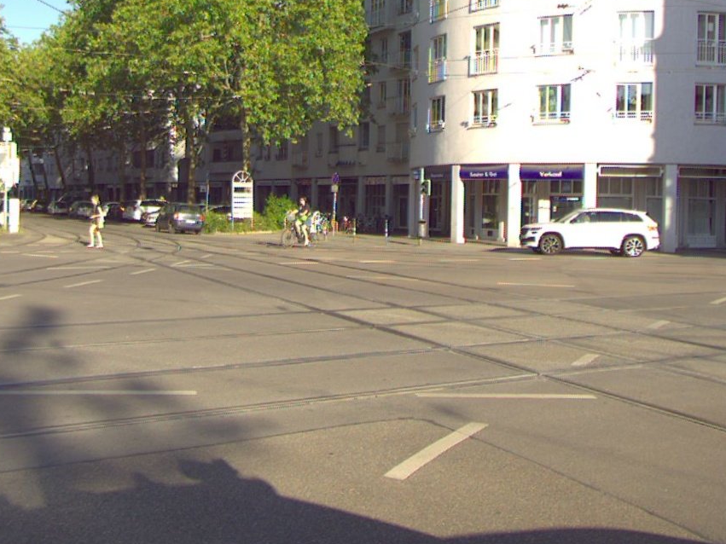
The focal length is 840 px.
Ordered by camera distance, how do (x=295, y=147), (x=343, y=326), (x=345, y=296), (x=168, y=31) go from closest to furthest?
(x=343, y=326)
(x=345, y=296)
(x=168, y=31)
(x=295, y=147)

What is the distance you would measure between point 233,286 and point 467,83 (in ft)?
87.8

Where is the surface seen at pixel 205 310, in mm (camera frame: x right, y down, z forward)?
(-2045, 486, 10708)

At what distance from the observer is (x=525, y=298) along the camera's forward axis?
13.1 metres

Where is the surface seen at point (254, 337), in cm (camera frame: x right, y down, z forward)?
(-115, 65, 884)

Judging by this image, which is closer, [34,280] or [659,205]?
[34,280]

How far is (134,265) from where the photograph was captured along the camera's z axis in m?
16.5

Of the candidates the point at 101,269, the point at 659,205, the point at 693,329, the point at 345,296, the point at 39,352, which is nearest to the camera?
the point at 39,352

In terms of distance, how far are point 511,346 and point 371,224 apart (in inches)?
1376

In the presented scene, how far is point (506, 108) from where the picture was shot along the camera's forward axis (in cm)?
3653

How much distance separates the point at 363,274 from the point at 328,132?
45860 millimetres

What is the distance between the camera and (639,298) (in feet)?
45.5

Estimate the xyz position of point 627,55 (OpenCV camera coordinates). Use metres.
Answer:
(10.47, -8.37, 34.76)

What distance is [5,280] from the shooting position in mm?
12977

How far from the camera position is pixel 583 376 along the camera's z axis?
25.3 feet

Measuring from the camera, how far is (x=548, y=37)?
35.4 m

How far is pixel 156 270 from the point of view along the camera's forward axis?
51.0 feet

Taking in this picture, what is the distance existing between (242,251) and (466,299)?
981 centimetres

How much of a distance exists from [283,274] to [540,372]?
8581mm

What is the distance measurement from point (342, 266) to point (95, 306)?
24.9 feet

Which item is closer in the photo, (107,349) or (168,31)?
(107,349)

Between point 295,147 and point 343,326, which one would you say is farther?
point 295,147

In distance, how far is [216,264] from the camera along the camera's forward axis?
677 inches
